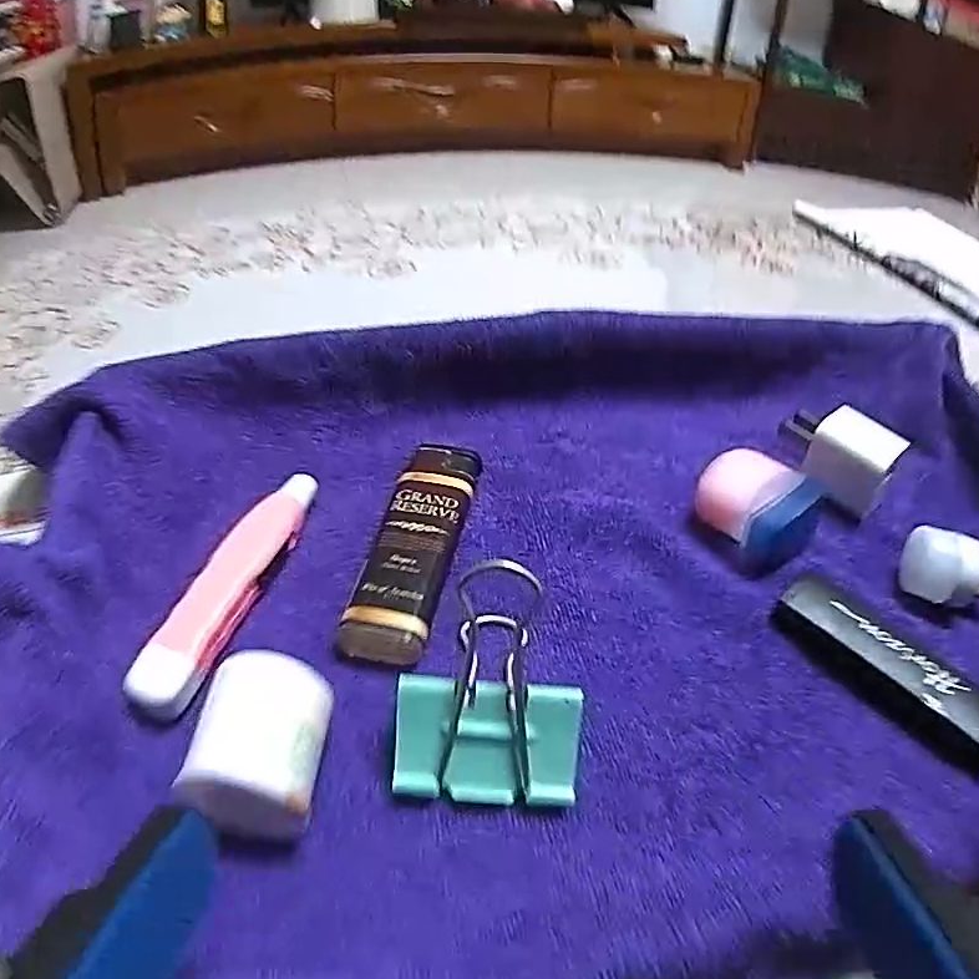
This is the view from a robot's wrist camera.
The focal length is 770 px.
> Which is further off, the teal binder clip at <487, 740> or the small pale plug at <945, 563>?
small pale plug
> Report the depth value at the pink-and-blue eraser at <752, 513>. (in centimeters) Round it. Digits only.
22
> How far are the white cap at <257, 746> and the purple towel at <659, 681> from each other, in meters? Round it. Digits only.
0.11
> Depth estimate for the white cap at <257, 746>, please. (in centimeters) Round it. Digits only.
15
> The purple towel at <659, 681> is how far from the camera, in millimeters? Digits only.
203
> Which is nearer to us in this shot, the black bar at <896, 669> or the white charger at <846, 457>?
black bar
